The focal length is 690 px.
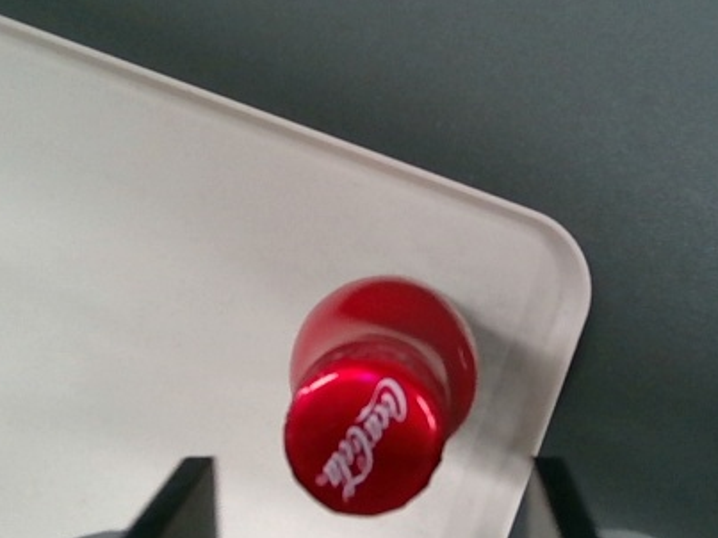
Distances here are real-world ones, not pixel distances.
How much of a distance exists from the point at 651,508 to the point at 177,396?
0.211 meters

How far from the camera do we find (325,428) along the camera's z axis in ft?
0.378

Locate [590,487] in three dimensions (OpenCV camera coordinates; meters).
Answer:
(0.101, 0.095, 0.294)

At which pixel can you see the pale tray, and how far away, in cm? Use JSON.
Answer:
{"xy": [43, 211], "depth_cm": 30.9}

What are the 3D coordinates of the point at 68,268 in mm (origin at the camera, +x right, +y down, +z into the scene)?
(-126, -1, 308)

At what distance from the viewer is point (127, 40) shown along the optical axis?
30.8 cm

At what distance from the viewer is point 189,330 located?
11.98 inches

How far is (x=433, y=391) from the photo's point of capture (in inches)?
4.65

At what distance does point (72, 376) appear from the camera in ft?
1.006

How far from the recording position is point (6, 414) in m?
0.308

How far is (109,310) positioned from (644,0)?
0.898 feet

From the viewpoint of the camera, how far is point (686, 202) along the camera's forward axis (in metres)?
0.293

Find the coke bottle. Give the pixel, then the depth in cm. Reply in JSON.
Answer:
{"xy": [364, 433], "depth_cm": 11.5}

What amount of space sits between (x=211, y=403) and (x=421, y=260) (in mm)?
110

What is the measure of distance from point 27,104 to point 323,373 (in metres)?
0.256

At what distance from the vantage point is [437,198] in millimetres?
298
